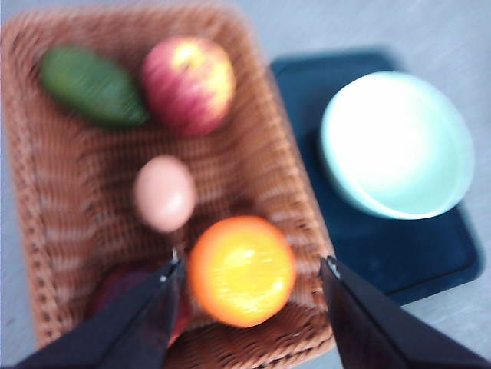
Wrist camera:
Q: In the image, which direction should the dark green fruit seen at (89, 84) be nudged to increase its distance from the orange seen at (241, 267), left or right?
A: Left.
Q: Tracing a straight line with your finger from the orange seen at (241, 267) toward the tan egg seen at (164, 184), do you move left or right?
A: Left.
Q: Reading this image like a line of Arabic text, which would you reach first, the dark green fruit seen at (89, 84) or the red-yellow apple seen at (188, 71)?
A: The red-yellow apple.
